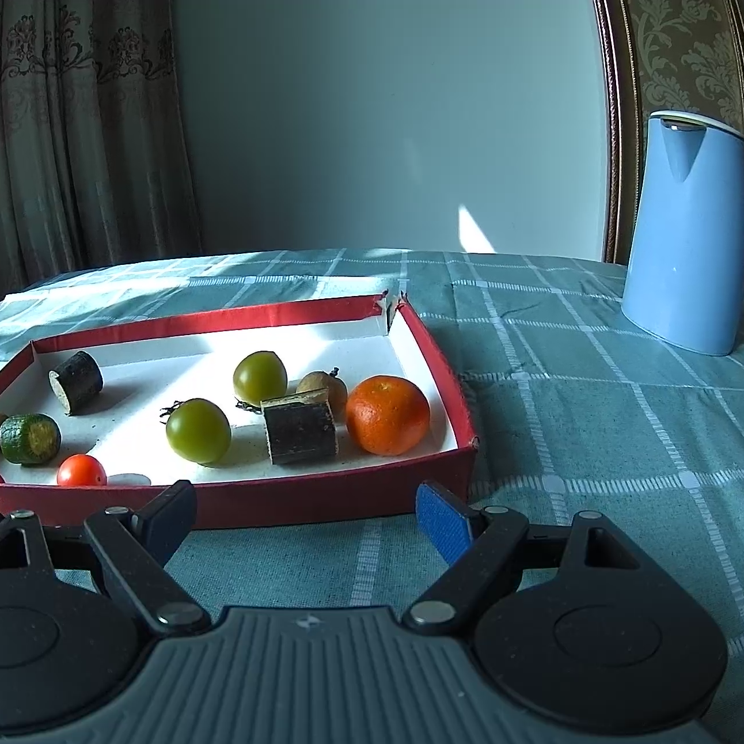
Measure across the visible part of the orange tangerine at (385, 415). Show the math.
Actual span ≈ 4.3 cm
Edges: (346, 415), (431, 415)
Span in the image = 431 - 346 = 85 px
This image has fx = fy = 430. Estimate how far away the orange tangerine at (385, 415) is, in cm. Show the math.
Depth = focal length * actual span / span in the image = 430 * 4.3 / 85 = 21.8 cm
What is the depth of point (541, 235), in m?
0.893
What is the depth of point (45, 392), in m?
0.312
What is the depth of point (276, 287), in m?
0.487
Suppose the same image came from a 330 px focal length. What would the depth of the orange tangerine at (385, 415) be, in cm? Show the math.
Depth = focal length * actual span / span in the image = 330 * 4.3 / 85 = 16.7 cm
